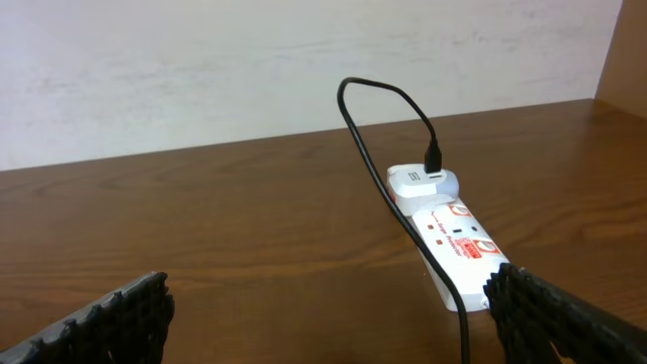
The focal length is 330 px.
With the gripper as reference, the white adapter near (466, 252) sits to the right.
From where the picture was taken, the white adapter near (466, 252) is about 286 mm away.
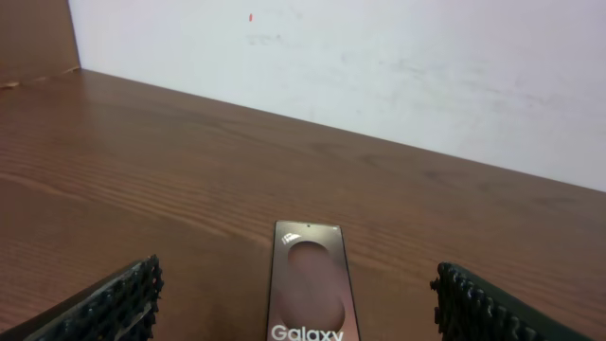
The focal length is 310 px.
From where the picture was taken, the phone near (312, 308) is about 263 mm away.
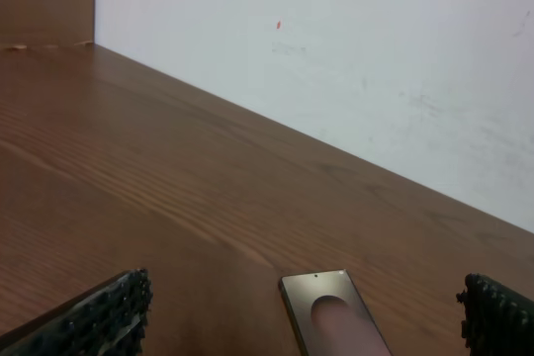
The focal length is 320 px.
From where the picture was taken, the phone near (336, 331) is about 280 mm away.
